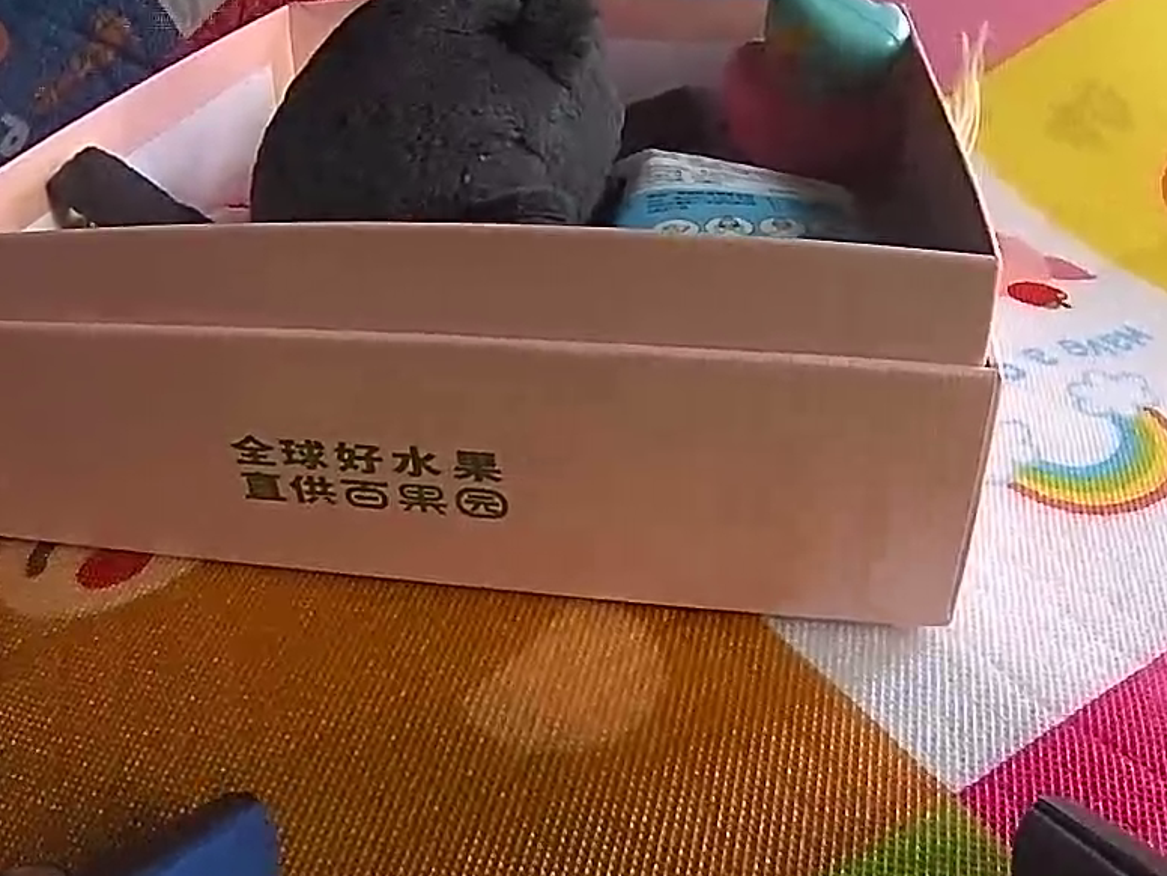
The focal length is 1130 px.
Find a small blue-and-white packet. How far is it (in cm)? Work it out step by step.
Location: (719, 193)
Opposite edges: (618, 187), (852, 210)
Span in pixels = √((852 - 618)² + (210 - 187)²) = 235 px
Real span ≈ 4.9 cm
Distance from the camera = focal length · real span / span in pixels = 1130 · 4.9 / 235 = 23.6 cm
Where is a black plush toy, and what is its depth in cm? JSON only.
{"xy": [447, 110], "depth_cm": 19.5}
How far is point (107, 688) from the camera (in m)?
0.18
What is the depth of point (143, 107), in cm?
25.1
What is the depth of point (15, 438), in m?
0.19
